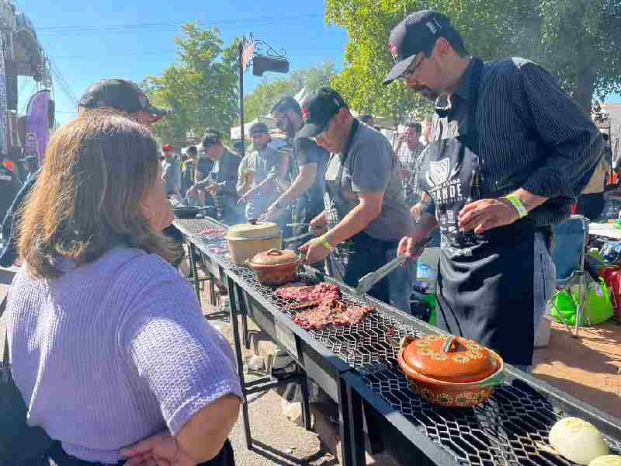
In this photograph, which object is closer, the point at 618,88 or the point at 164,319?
the point at 164,319

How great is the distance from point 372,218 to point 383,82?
33.8 inches

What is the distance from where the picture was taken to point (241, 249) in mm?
2867

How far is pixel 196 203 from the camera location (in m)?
10.2

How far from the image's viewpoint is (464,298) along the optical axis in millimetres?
1881

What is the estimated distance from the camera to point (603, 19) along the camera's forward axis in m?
10.3

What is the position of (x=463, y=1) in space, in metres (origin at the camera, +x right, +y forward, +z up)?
(4.44, 12.22, 6.72)

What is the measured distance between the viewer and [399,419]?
116 cm

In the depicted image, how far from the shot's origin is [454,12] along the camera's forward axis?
40.7ft

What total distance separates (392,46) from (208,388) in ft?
5.79

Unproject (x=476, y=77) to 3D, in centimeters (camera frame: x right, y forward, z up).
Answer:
(72, 183, 68)

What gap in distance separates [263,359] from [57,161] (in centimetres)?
334

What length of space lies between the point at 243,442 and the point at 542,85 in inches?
113

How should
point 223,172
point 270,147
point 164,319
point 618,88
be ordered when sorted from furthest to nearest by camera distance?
1. point 618,88
2. point 223,172
3. point 270,147
4. point 164,319

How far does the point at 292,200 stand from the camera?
425cm

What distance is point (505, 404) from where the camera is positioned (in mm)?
1272

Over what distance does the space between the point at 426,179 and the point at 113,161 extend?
147 centimetres

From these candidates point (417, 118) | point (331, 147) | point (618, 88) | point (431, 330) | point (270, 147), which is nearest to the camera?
point (431, 330)

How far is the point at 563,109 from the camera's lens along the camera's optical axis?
162 centimetres

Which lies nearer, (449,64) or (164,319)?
(164,319)

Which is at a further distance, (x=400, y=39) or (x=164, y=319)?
(x=400, y=39)

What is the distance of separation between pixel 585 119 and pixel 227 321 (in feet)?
14.8

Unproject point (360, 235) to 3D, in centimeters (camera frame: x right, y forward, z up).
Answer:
(35, 293, -2)
